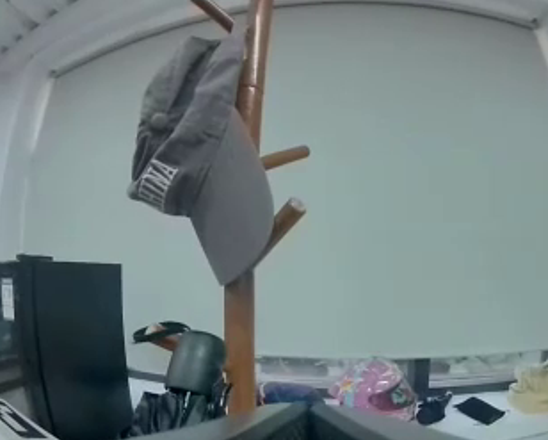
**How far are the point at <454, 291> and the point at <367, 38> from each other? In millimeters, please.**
Around 1349 millimeters, point to point.

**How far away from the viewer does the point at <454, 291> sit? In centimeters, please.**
Depth: 97.3 centimeters.

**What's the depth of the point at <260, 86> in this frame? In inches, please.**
It's about 12.1 inches away.

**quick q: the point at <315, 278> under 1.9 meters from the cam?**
Yes

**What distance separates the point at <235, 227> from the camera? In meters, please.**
The point at <235, 227> sits about 0.229 meters away.

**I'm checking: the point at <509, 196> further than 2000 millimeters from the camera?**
No

